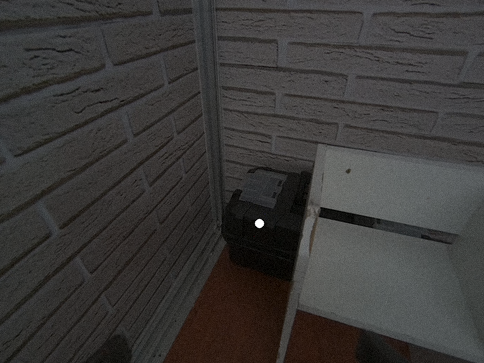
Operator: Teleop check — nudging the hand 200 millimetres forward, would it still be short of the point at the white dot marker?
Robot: yep
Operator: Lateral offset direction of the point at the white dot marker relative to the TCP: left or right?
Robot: right
